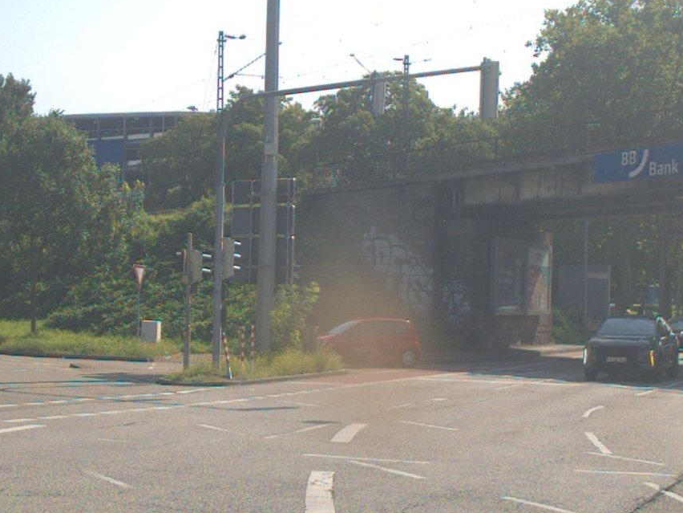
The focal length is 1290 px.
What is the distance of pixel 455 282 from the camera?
4921cm

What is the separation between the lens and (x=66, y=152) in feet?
159

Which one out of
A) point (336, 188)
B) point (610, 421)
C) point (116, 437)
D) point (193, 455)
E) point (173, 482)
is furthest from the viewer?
point (336, 188)

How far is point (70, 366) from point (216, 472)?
22.9 metres

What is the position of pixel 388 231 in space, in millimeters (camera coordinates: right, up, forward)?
(1843, 953, 52544)

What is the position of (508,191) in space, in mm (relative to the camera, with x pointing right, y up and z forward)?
(6022, 2231, 47891)

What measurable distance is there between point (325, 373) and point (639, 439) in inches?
603

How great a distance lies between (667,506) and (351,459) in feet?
13.5

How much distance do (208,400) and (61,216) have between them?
85.9ft

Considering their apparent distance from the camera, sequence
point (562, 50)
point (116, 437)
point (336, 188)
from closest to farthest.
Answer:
1. point (116, 437)
2. point (336, 188)
3. point (562, 50)

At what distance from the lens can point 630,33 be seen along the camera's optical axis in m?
71.3

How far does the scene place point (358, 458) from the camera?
14.7 metres

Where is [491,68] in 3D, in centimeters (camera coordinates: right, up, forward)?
(301, 361, 2679)

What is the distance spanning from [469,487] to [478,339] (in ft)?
119

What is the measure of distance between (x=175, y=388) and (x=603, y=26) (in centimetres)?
5131

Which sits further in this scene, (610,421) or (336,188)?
(336,188)

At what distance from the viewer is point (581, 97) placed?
241ft

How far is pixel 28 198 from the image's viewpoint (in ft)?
155

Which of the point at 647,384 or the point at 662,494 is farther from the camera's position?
the point at 647,384

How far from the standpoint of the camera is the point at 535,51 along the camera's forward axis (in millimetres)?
77600

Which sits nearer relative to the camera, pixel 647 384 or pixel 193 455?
pixel 193 455

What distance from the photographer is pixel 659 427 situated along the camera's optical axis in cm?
2048

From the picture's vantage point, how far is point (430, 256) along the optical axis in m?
49.9
